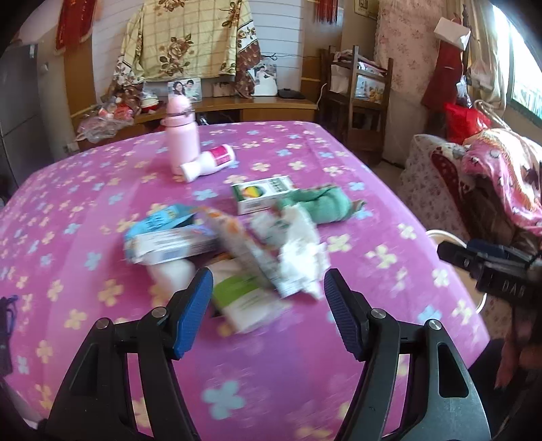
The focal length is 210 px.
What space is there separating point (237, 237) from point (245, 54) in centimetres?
143.2

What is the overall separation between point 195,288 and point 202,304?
0.41 inches

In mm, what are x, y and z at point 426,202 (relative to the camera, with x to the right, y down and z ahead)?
(740, -90, 766)

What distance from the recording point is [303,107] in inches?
51.60

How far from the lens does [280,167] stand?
1.472 feet

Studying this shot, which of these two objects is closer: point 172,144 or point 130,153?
point 172,144

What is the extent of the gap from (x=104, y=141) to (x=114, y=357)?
1.551 metres

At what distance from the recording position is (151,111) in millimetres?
1115

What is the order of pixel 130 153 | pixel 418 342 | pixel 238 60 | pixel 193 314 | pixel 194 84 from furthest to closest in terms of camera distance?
pixel 194 84
pixel 238 60
pixel 130 153
pixel 193 314
pixel 418 342

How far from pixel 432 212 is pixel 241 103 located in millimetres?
1310

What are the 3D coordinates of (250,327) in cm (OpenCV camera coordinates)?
(-1.6, 9.6, 17.3)

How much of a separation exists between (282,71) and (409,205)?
1.364 meters

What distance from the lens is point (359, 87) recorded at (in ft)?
3.716

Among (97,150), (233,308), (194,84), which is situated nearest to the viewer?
(233,308)

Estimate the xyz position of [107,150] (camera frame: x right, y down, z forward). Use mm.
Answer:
(-585, -258, 560)

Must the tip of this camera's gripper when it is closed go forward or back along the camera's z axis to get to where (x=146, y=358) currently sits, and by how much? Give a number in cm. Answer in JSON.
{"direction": "back", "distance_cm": 8.2}

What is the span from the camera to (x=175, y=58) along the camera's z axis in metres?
1.025

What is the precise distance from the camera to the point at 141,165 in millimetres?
454

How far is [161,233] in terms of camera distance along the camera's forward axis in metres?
0.216

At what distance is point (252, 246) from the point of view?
0.599 feet

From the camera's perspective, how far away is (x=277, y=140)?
573 mm

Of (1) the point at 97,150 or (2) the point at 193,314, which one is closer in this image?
(2) the point at 193,314

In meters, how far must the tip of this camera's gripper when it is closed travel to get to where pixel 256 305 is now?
0.063

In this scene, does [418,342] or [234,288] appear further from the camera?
[234,288]

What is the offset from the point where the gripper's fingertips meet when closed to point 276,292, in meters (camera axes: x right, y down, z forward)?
(0.008, 0.033, 0.061)

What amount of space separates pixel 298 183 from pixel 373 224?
0.162m

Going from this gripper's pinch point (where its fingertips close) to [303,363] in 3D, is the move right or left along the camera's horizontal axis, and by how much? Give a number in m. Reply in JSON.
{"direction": "right", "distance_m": 0.034}
